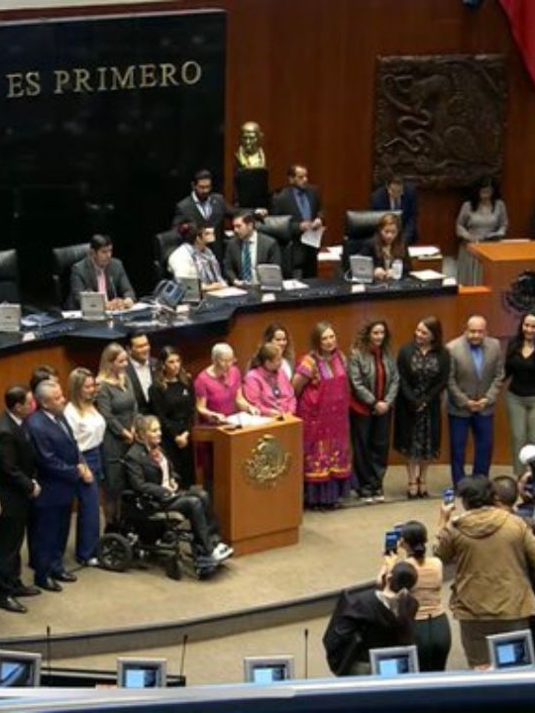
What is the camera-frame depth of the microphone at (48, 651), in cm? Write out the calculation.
Edge pixels: (49, 624), (49, 672)
Real size across the line of sight ≈ 25.5 cm
Apparent size = 672 - 624 = 48 px
Focal length ≈ 1920 px
Depth = focal length · real size / apparent size = 1920 · 25.5 / 48 = 1020.0 cm
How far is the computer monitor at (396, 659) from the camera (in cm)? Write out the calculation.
Edge pixels: (369, 663), (418, 659)
Real size across the line of sight ≈ 19.9 cm
Apparent size = √((418 - 369)² + (663 - 659)²) = 49 px
Depth = focal length · real size / apparent size = 1920 · 19.9 / 49 = 779.8 cm
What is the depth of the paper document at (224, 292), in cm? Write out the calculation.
Edge pixels: (205, 294), (246, 290)
Real size across the line of sight ≈ 28.5 cm
Apparent size = √((246 - 205)² + (294 - 290)²) = 41 px
Depth = focal length · real size / apparent size = 1920 · 28.5 / 41 = 1334.6 cm
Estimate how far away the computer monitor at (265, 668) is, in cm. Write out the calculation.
Edge pixels: (243, 670), (293, 668)
Real size across the line of sight ≈ 20.4 cm
Apparent size = √((293 - 243)² + (670 - 668)²) = 50 px
Depth = focal length · real size / apparent size = 1920 · 20.4 / 50 = 783.4 cm
